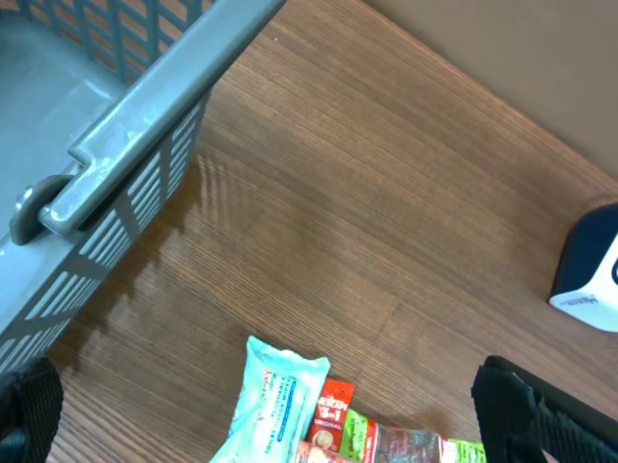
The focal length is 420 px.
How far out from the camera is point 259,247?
0.40 m

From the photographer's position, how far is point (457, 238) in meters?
0.46

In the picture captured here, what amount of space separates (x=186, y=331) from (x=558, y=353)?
0.39 m

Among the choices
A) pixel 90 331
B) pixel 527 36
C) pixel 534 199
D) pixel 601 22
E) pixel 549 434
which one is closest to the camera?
pixel 549 434

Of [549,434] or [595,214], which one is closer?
[549,434]

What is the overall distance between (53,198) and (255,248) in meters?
0.28

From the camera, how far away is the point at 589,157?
530mm

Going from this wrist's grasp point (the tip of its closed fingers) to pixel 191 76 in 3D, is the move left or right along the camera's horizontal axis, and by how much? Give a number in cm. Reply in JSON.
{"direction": "left", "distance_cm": 3.0}

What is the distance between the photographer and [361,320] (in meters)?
0.41

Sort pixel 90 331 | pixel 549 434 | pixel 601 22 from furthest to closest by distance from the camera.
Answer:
pixel 601 22 → pixel 90 331 → pixel 549 434

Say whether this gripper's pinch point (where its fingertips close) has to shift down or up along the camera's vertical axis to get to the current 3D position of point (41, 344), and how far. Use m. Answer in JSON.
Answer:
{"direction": "down", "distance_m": 0.041}

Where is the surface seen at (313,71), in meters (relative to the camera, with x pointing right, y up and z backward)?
(0.004, 0.175, -0.458)

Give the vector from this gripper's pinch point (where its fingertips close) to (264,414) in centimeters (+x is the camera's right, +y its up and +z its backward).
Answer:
(-2.8, -12.0, -25.4)

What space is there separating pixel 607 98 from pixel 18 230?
536 millimetres

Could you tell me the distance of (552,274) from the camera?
0.48 metres

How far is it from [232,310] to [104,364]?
0.12m

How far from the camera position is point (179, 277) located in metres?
0.38

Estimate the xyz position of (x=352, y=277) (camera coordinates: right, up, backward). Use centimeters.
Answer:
(4.2, -4.5, -42.1)

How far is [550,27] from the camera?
1.390 feet

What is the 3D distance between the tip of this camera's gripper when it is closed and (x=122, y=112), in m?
0.10

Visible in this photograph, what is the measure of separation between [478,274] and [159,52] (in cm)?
37.4

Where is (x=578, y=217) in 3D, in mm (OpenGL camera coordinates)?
(308, 15, -508)

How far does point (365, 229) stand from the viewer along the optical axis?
43.5cm

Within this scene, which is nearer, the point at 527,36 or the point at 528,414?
the point at 528,414

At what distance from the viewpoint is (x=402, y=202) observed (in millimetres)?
453

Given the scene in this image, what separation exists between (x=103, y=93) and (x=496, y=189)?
0.42 m

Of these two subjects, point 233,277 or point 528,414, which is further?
point 233,277
